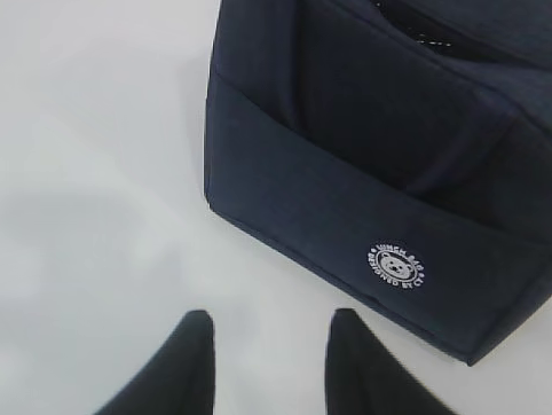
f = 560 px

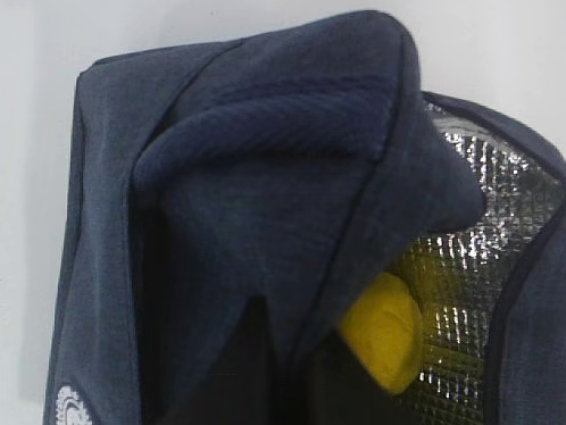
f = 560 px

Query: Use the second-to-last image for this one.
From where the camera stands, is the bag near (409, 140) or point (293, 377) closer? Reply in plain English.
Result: Comparing the bag near (409, 140) with point (293, 377), the nearer to the camera is the bag near (409, 140).
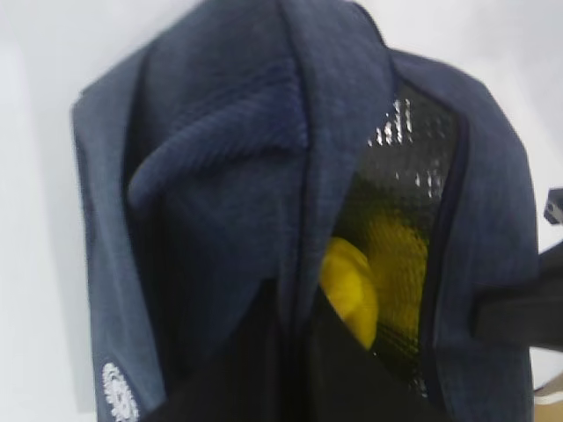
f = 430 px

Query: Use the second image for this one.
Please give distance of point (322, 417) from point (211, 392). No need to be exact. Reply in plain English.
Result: Taking depth into account, point (322, 417) and point (211, 392) are 17 mm apart.
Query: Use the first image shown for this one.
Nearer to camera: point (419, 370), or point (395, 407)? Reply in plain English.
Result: Of point (419, 370) and point (395, 407), the lower depth value goes to point (395, 407).
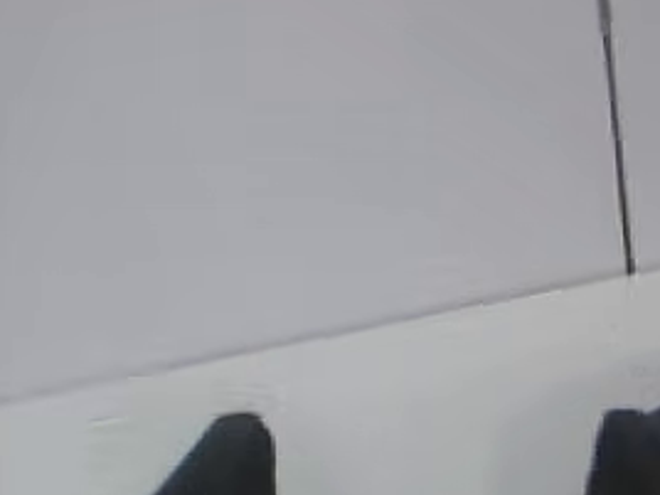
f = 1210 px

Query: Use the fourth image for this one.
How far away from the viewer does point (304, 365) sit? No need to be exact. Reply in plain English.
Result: The camera sees point (304, 365) at a depth of 613 mm.
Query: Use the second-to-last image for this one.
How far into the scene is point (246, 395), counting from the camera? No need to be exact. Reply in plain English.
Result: The range from the camera to point (246, 395) is 67 mm.
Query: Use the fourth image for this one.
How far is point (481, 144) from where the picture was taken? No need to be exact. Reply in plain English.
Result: The range from the camera to point (481, 144) is 573 mm.
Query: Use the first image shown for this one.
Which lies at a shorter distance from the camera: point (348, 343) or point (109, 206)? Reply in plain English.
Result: Checking point (348, 343) against point (109, 206), the one with less depth is point (348, 343).
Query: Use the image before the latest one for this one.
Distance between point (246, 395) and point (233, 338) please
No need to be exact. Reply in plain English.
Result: The real-world distance between point (246, 395) and point (233, 338) is approximately 20 mm.
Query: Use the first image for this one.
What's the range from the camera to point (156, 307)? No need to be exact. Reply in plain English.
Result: Point (156, 307) lies at roughly 266 mm from the camera.
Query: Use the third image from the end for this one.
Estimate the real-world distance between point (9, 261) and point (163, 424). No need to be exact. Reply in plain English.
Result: In the real scene, point (9, 261) and point (163, 424) are separated by 178 mm, point to point.
